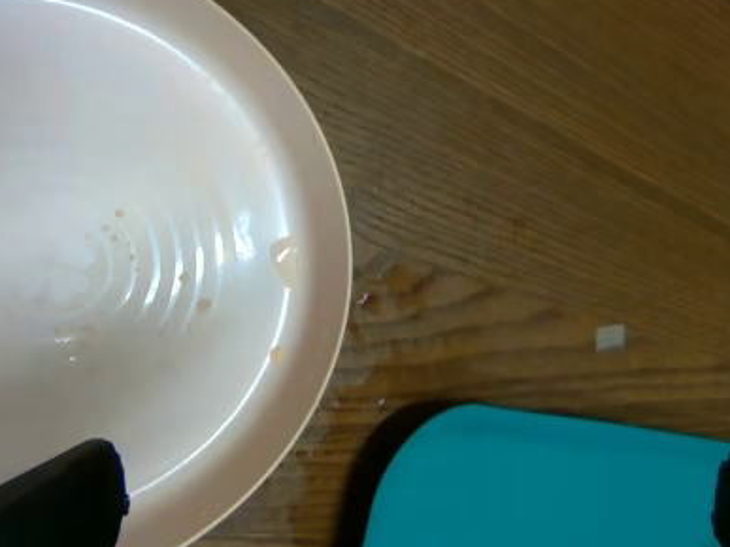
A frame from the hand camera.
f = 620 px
the plate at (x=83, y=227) left-right relation to gripper: left
L/R of the small white scrap at (x=612, y=332) w.r.t. gripper: right
